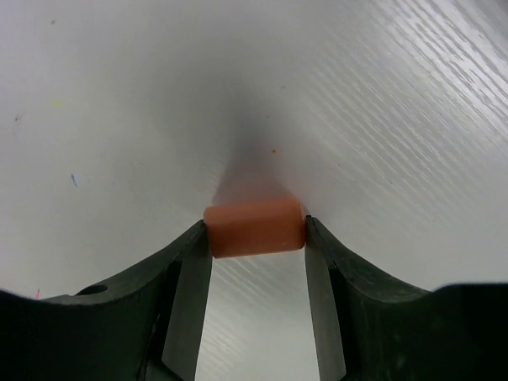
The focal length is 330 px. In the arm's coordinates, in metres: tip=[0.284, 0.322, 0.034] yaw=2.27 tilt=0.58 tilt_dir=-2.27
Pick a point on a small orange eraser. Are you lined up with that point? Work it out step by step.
Small orange eraser: pixel (254, 225)
Where the gripper would land: (259, 224)
Gap right in the picture ≈ -0.001 m
Gap up in the picture ≈ 0.003 m
Picture right, in the arm's axes = (cos(yaw), sin(yaw)) = (cos(2.27), sin(2.27)) = (-0.644, 0.765)
Picture up, in the arm's axes = (-sin(yaw), cos(yaw)) = (-0.765, -0.644)
Move = gap right · picture right + gap up · picture up = -0.001 · (-0.644, 0.765) + 0.003 · (-0.765, -0.644) = (-0.002, -0.003) m
Target = tip + move = (0.284, 0.322) + (-0.002, -0.003) = (0.282, 0.319) m
Distance to move = √((-0.002)² + (-0.003)²) = 0.004 m
Lined up (within 0.02 m)? 0.004 < 0.02, so yes
